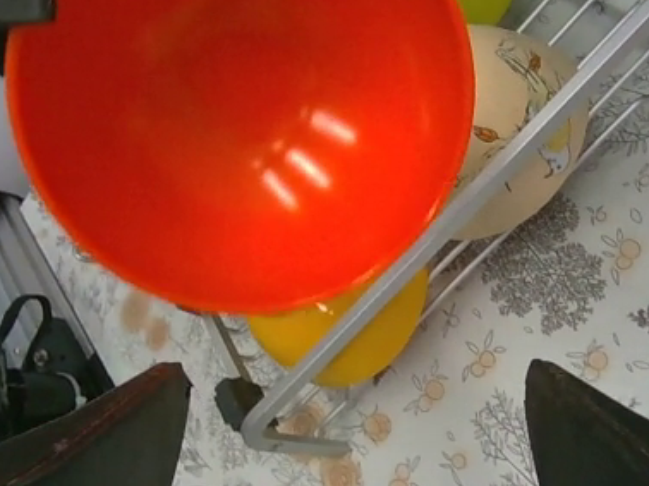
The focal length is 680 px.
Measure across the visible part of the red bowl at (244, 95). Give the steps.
Physical size ≈ 11.1 cm
Opposite edges: (7, 91), (473, 91)
Apparent size = 473 - 7 = 466 px
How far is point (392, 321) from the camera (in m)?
0.342
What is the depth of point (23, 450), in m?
0.092
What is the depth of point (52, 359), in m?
0.606
